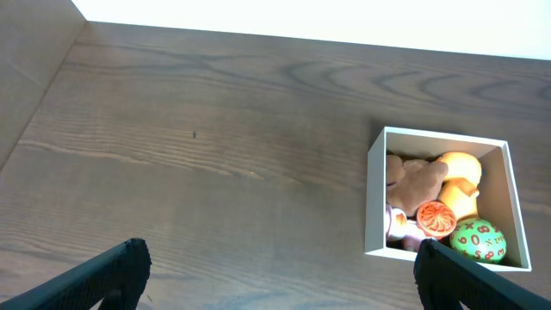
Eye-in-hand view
> Can you tell if point [358, 25] is closer to the camera than point [114, 22]? True or false?
true
> For this image, determine the depth of point [266, 142].
54.7 centimeters
> I'm checking: point [368, 149] further than 100 centimeters from the camera? True or false?
false
> Along the viewing direction, how far away is point [513, 34]?
55.9 centimeters
> How do point [365, 298] and point [30, 150] compare, which is closer to the camera?
point [365, 298]
> How far does point [266, 142] sit from point [513, 34]?
54.5 centimeters
